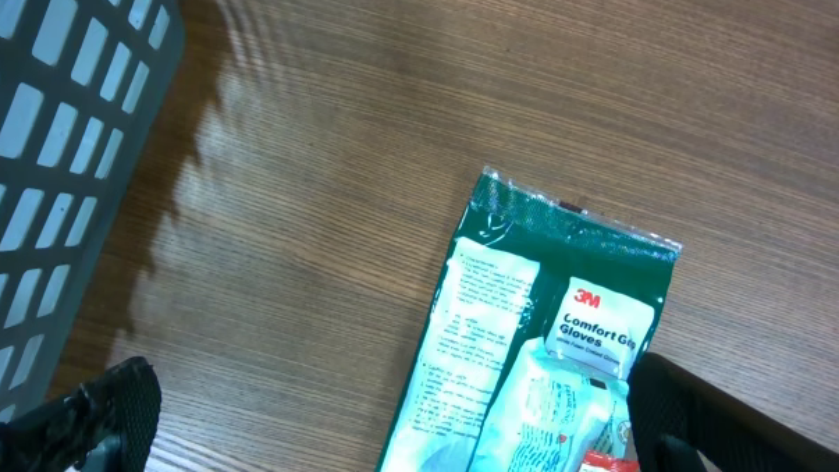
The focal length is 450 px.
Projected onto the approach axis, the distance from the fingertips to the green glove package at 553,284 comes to 16 centimetres.
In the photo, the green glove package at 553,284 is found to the right of the gripper.
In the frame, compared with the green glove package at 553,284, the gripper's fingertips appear lower.
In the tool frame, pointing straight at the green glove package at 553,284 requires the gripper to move down.
